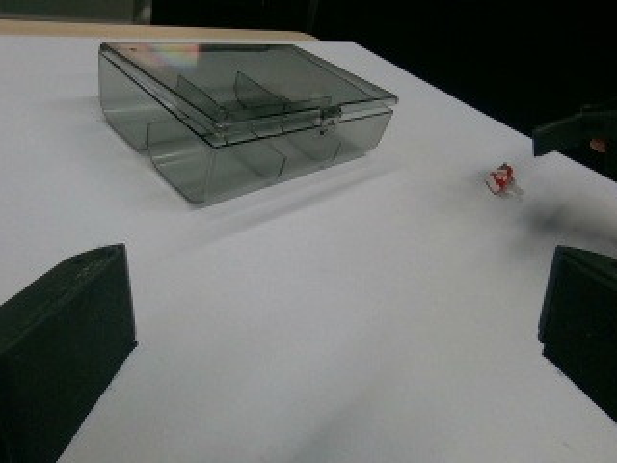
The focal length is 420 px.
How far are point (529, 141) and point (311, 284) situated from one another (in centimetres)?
44.3

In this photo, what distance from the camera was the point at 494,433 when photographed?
193 mm

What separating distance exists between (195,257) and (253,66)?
0.217m

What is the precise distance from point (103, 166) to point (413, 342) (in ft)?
0.675

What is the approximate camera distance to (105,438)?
0.465ft

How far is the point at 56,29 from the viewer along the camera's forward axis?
0.432 meters

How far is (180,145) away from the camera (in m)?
0.234

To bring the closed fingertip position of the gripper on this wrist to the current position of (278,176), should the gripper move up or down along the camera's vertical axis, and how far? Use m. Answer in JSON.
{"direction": "up", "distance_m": 0.045}

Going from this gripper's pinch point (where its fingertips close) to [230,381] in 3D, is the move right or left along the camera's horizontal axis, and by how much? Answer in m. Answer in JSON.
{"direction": "left", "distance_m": 0.039}

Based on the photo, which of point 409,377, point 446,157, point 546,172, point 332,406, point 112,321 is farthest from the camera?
point 546,172

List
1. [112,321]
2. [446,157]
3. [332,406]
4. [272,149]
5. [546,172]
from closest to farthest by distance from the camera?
[112,321], [332,406], [272,149], [446,157], [546,172]

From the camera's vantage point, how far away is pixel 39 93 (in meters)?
0.289

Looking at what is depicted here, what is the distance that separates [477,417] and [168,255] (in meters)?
0.169

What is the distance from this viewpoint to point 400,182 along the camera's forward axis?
1.150 ft

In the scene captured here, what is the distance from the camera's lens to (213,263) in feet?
0.716

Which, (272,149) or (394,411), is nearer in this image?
(394,411)

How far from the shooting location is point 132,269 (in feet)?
0.653

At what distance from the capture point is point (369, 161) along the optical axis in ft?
1.196

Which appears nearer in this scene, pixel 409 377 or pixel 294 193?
pixel 409 377

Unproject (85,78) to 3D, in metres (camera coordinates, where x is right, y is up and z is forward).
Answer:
(-0.176, 0.121, 0.324)

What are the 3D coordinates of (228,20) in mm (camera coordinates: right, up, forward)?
(-443, 1169, 2298)

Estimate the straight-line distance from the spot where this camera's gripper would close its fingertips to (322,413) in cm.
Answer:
9.1

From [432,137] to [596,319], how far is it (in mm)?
403

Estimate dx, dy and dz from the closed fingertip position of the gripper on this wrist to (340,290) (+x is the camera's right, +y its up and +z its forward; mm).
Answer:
(11, -25, 119)

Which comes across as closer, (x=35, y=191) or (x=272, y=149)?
(x=35, y=191)

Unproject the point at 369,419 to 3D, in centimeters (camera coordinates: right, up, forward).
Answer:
(2.6, -8.0, 17.9)
